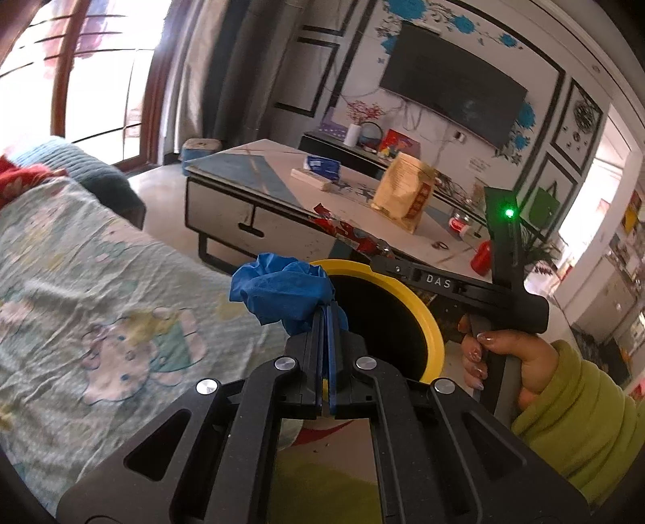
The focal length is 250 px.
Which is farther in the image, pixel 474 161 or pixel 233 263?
pixel 474 161

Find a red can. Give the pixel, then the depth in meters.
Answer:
(481, 258), 0.806 meters

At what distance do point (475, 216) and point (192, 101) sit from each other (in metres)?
2.336

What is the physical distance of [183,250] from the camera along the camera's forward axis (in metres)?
1.041

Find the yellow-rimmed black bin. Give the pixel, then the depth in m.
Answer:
(427, 318), 0.392 m

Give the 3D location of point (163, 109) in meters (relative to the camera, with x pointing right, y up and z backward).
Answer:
(-1.210, 1.117, -1.349)

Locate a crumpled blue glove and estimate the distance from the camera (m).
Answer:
(281,288), 0.120 m

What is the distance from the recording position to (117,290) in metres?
0.182

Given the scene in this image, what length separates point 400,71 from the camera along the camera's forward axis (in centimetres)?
159.9

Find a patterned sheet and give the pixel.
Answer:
(100, 282)

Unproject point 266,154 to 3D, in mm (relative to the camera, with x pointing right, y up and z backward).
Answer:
(-264, 476, -1072)

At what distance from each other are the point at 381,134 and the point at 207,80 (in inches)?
60.30

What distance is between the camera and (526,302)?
0.128 metres

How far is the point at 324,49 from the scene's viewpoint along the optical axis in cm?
171.0

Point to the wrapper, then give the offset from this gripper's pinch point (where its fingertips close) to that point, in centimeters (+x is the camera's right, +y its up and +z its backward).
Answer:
[346,231], offset (2.2, 5.8, -10.2)

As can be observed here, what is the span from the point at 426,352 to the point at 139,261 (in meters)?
0.420

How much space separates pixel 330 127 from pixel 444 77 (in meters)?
1.143

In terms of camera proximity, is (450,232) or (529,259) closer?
(450,232)

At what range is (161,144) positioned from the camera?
4.951 feet

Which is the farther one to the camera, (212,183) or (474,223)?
(474,223)

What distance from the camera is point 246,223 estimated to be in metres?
0.830

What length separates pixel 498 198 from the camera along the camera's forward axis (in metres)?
0.149
